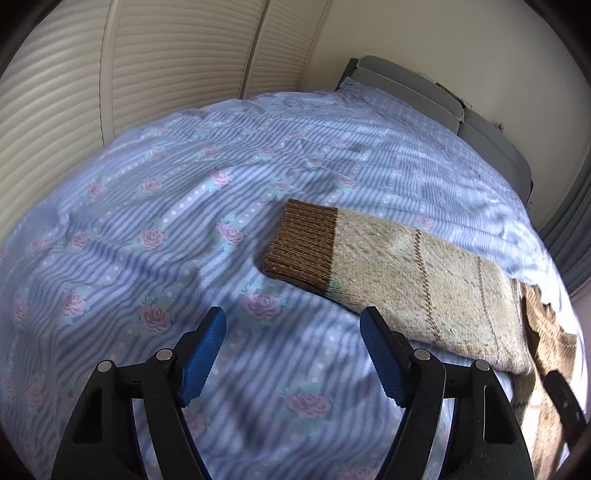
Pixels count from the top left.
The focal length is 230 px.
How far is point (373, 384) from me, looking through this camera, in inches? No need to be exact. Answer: I'd estimate 4 in.
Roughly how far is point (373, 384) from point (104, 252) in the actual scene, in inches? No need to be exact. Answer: The distance is about 8 in.
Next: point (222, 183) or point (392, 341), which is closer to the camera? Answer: That's point (392, 341).
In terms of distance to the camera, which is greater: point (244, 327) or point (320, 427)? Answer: The more distant is point (244, 327).
